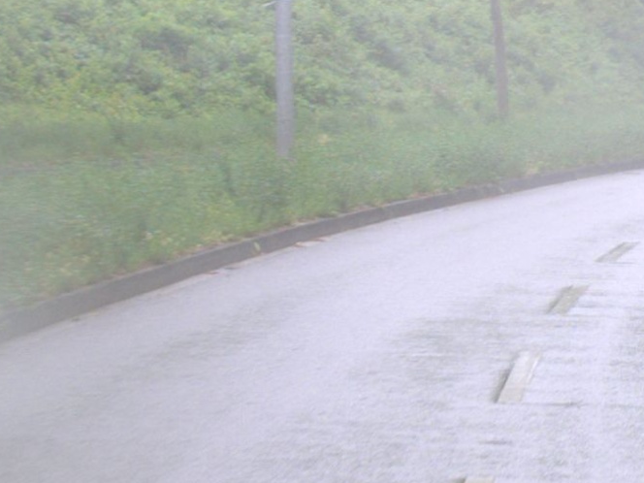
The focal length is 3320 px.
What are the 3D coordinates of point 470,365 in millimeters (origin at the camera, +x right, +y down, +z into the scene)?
(777, 644, 17411)

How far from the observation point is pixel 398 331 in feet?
64.2

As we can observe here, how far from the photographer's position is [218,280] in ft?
78.5

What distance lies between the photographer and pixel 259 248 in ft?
87.3

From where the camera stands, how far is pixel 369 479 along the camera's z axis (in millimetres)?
12555

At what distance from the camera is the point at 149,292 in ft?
74.2

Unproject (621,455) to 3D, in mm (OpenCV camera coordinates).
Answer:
(1211, 863, 13471)

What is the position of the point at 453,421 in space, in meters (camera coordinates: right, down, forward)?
(0.59, 0.80, 14.84)

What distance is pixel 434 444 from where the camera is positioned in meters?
14.0

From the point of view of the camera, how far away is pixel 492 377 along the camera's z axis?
671 inches

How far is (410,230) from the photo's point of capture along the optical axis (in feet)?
102

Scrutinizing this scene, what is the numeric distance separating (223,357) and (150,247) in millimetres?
5211

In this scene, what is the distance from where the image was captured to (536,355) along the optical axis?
18256 mm
